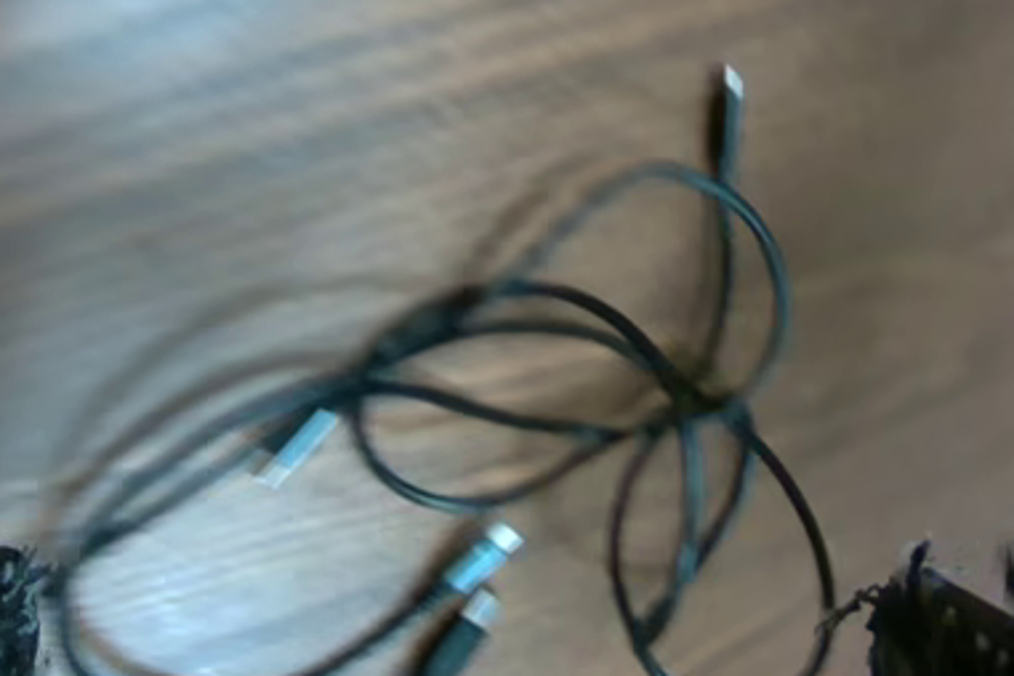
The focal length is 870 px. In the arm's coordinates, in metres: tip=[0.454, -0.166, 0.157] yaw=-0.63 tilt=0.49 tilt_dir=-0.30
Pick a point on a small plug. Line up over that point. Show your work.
Small plug: at (453, 645)
Going straight down, the gripper lands at: (191, 256)
Offset right in the image ≈ 0.080 m
Offset up in the image ≈ -0.155 m
Image right, in the arm's axes = (cos(yaw), sin(yaw)) = (cos(-0.63), sin(-0.63)) = (0.808, -0.589)
Image up, in the arm's axes = (-sin(yaw), cos(yaw)) = (0.589, 0.808)
Move = offset right × image right + offset up × image up = 0.080 × (0.808, -0.589) + (-0.155) × (0.589, 0.808) = (-0.027, -0.172) m
Goal = tip + move = (0.454, -0.166) + (-0.027, -0.172) = (0.427, -0.338) m
Length of the move = √((-0.027)² + (-0.172)²) = 0.174 m
Lined up to begin with (within 0.02 m)? 0.174 ≥ 0.02, so no
